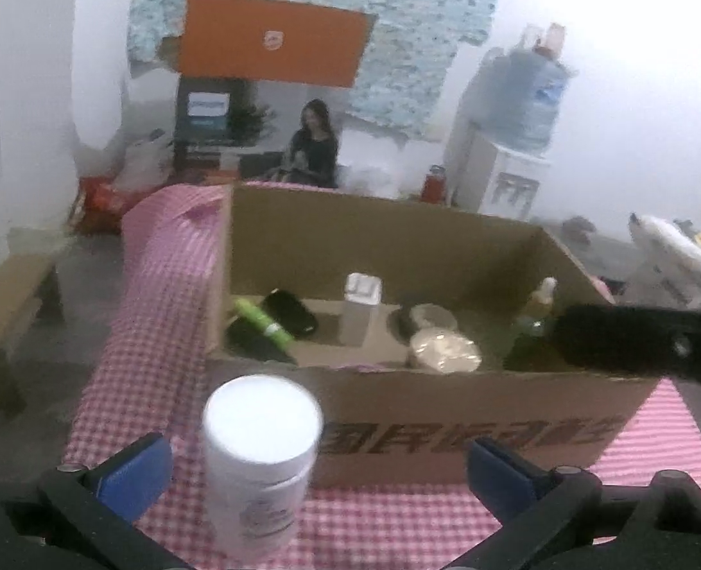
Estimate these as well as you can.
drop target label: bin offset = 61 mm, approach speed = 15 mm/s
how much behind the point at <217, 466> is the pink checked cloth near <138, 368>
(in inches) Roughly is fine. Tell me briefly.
5 in behind.
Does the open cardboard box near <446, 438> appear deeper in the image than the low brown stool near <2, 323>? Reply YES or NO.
NO.
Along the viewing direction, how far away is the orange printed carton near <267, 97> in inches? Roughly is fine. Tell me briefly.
Somewhere near 42 in.
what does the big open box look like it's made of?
brown cardboard
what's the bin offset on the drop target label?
61 mm
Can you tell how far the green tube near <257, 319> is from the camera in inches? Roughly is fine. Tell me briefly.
The depth is 15 in.
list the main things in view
white container, cardboard box, checked cloth, green tube, water dispenser, person, gripper fingers
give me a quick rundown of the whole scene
An open box with several small items in it sits on a checked cloth, with a white lidded container in front between the gripper fingers. Behind it there's a person with long dark hair, a water cooler and an orange panel on the wall.
